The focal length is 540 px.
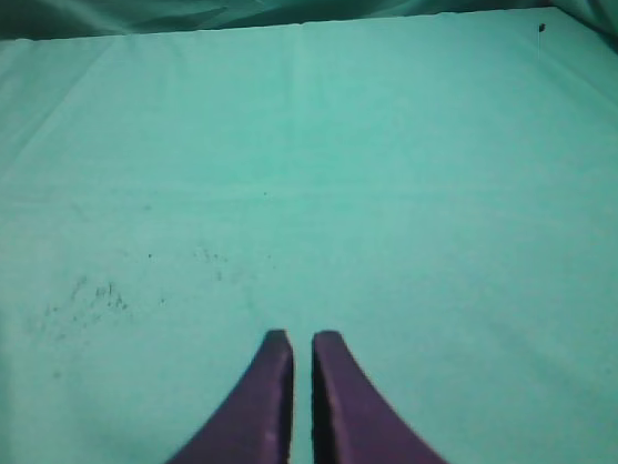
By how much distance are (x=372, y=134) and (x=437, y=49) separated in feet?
0.57

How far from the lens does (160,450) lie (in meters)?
0.25

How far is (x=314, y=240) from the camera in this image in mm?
346

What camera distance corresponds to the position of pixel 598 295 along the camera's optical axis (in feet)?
0.96

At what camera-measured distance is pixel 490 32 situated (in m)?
0.57

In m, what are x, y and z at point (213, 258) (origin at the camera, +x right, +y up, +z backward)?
(-0.060, -0.016, -0.341)

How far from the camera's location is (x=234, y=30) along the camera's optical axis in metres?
0.65

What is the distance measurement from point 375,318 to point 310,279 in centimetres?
4.7

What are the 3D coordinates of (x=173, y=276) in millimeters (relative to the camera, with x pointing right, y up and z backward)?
(-82, -27, -331)

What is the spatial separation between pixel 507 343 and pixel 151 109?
0.38m

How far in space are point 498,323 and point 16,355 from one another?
10.03 inches

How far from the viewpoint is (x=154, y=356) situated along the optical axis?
0.940 feet

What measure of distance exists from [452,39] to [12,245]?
17.78 inches

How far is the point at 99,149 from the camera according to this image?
1.509 ft

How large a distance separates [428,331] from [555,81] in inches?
12.03

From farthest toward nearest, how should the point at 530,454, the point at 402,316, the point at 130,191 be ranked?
the point at 130,191 → the point at 402,316 → the point at 530,454

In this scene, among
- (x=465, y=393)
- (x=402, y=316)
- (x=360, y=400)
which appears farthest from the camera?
(x=402, y=316)

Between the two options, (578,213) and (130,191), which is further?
(130,191)

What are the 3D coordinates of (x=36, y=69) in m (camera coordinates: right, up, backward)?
(-0.310, 0.185, -0.611)

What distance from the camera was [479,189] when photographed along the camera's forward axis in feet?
1.22

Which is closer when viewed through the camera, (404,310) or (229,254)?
(404,310)

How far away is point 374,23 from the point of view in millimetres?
616

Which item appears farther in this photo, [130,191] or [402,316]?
[130,191]
